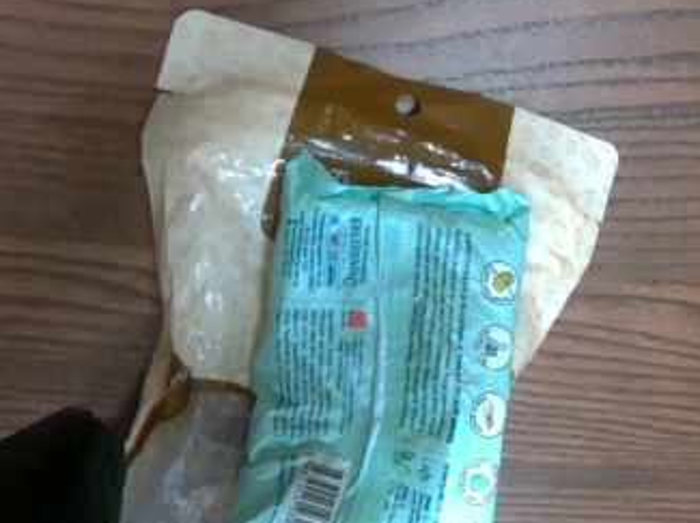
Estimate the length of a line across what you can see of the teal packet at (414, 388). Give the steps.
Actual size ≈ 7.3 cm
Edges: (255, 369), (507, 399)
Size in the image = √((507 - 255)² + (399 - 369)²) = 254 px
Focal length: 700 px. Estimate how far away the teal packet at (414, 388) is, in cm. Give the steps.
Depth = focal length × actual size / size in the image = 700 × 7.3 / 254 = 20.1 cm
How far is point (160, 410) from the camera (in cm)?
20.7
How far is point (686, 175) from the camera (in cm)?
25.7
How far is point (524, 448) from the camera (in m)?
0.26
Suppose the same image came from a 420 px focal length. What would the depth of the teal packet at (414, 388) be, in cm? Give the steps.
Depth = focal length × actual size / size in the image = 420 × 7.3 / 254 = 12.1 cm
